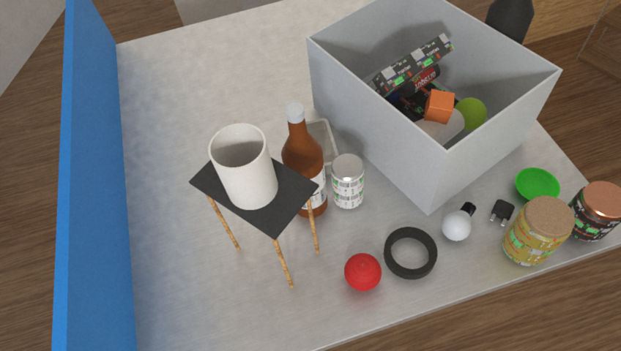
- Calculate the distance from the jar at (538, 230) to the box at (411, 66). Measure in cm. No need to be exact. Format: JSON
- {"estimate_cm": 38}
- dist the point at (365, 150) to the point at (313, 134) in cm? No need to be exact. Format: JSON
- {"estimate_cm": 14}
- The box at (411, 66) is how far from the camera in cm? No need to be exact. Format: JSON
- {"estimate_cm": 82}
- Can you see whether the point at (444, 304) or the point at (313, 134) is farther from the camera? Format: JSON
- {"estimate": "point at (313, 134)"}
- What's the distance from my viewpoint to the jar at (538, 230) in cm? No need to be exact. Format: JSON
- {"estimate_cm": 70}
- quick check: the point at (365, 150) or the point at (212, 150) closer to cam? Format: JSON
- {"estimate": "point at (212, 150)"}
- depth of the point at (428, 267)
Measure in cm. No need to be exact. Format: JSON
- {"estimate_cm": 79}
